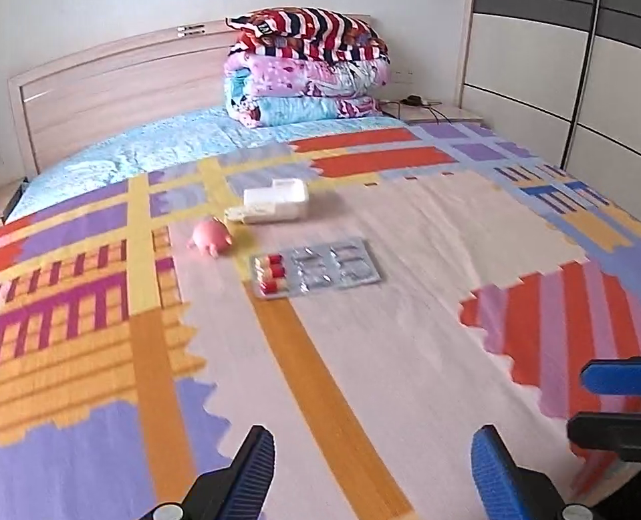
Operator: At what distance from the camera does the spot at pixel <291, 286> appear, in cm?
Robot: approx. 29.4 centimetres
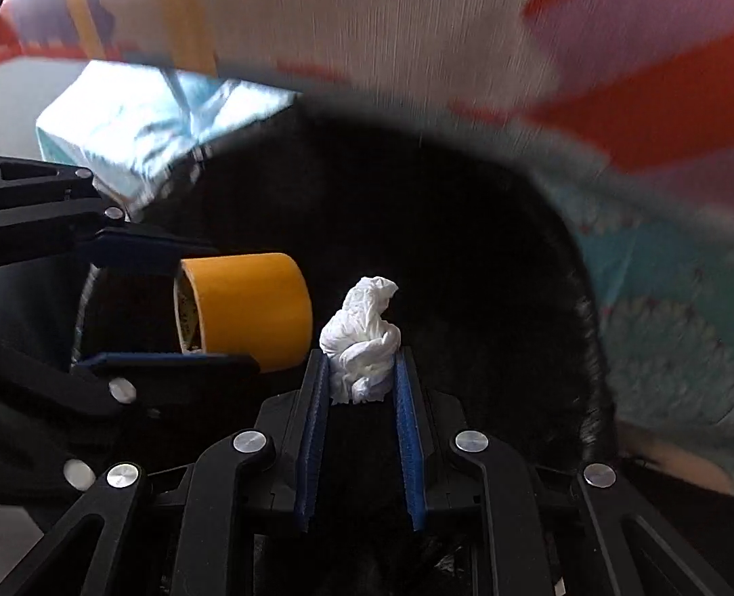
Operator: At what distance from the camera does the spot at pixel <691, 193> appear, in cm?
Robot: approx. 7.2 centimetres
